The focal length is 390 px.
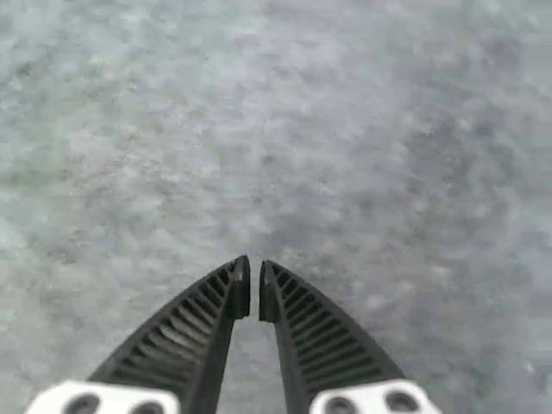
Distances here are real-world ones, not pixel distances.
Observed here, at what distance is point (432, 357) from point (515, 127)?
8.7 centimetres

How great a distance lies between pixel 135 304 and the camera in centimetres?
13.4

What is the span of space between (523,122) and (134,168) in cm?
14.3

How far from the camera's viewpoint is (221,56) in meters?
0.15

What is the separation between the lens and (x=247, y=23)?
0.15 m

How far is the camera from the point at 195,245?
0.449ft

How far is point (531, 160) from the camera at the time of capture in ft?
0.46

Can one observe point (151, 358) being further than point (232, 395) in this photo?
No

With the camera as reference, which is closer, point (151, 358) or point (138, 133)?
point (151, 358)

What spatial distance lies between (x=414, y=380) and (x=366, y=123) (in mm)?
90

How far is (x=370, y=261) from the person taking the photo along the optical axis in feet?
0.44

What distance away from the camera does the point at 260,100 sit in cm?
14.5

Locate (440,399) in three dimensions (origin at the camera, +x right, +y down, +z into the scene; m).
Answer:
(0.051, 0.063, 0.128)

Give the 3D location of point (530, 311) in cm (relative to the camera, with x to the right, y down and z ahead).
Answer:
(8.3, 3.6, 13.3)

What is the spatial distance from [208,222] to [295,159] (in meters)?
0.04

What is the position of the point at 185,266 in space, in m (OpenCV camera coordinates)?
(-0.035, 0.021, 0.136)

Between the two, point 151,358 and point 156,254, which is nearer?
point 151,358

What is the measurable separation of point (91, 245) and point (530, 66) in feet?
0.57

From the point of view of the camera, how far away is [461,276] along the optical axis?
5.29 inches

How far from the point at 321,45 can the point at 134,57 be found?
0.07 meters

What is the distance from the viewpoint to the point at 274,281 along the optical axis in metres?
0.11
